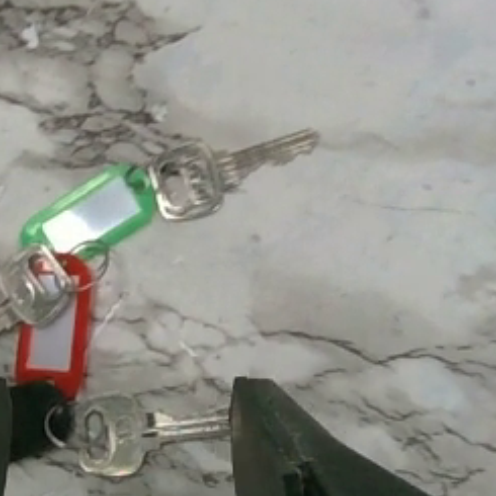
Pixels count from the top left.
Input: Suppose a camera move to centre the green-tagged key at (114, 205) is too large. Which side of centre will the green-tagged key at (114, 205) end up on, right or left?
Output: Right
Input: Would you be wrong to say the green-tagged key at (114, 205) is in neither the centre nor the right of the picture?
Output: No
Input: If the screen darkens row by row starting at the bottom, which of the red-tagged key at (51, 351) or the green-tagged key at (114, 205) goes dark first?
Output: The red-tagged key
